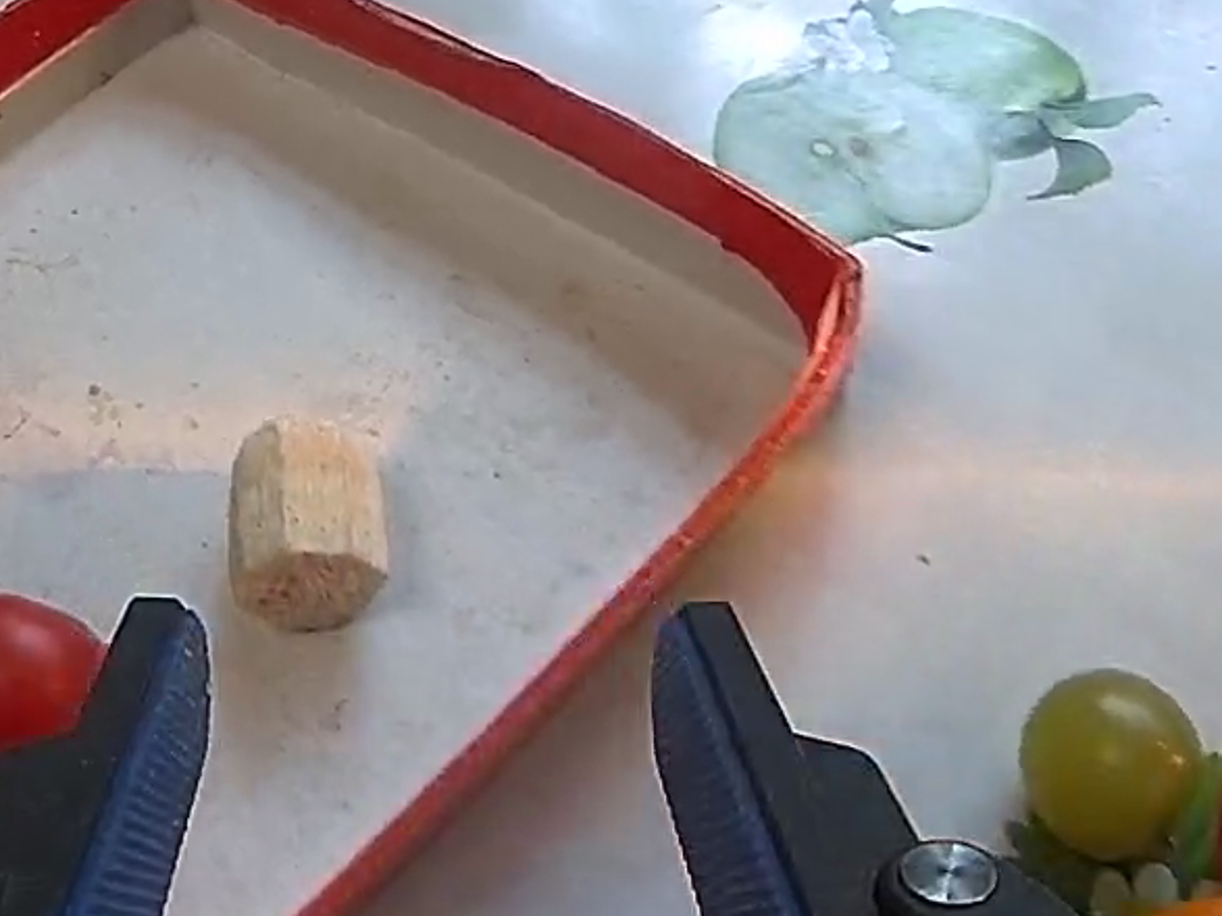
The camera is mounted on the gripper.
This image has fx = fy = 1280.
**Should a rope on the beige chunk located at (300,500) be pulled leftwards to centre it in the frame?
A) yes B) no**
B)

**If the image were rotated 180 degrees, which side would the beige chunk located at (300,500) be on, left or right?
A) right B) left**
A)

